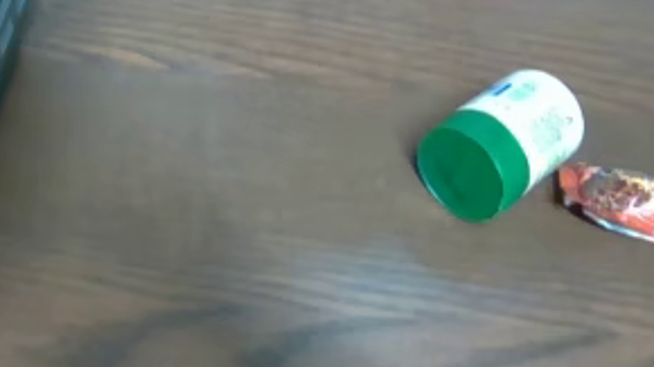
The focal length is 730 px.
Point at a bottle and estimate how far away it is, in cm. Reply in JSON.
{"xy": [504, 142], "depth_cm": 41.8}
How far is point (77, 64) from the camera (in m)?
0.51
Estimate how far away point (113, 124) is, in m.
0.48
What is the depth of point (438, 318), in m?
0.43
